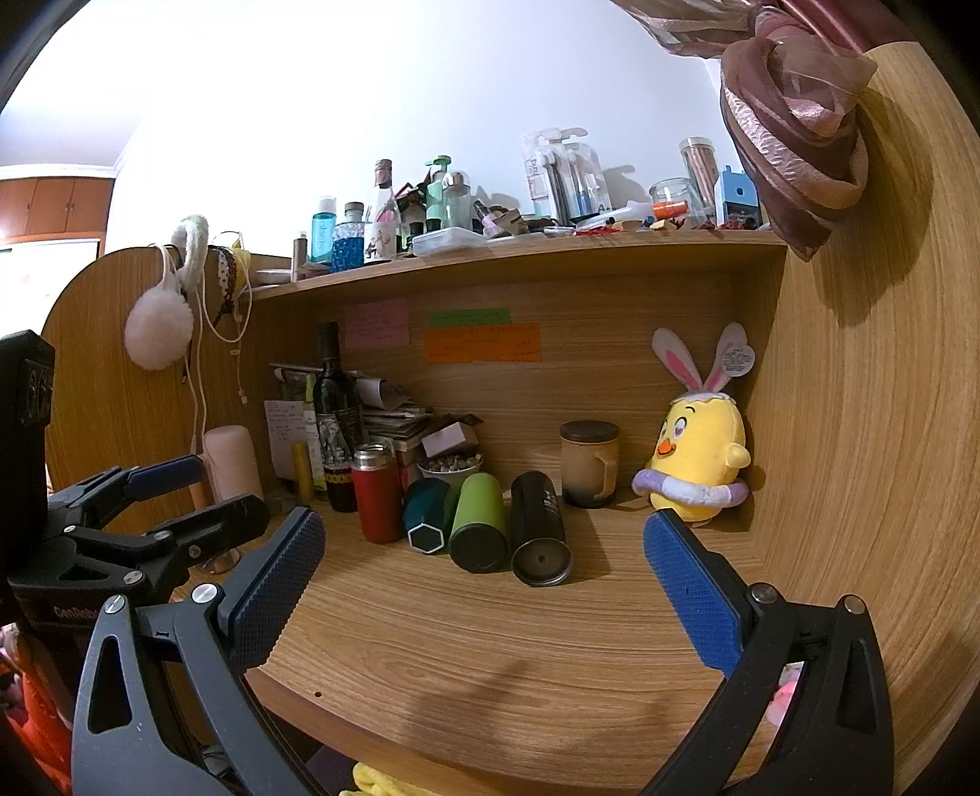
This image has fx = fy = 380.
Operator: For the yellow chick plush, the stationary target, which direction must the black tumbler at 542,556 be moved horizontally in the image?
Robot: Right.
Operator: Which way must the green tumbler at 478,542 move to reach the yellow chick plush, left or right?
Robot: Right.
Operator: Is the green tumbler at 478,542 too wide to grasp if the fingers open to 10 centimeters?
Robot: No.
